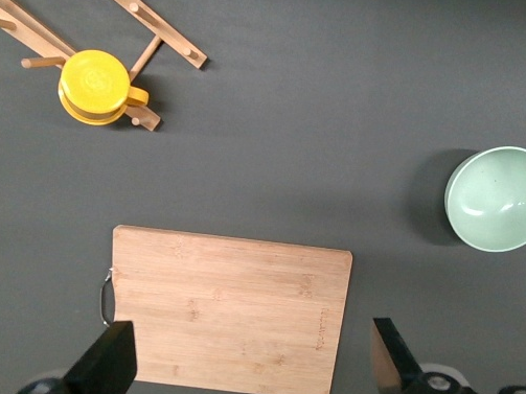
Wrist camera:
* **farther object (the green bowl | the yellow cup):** The green bowl.
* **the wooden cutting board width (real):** 33 cm.
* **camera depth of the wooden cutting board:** 58 cm.
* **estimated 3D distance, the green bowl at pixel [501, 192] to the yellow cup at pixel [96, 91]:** 52 cm.
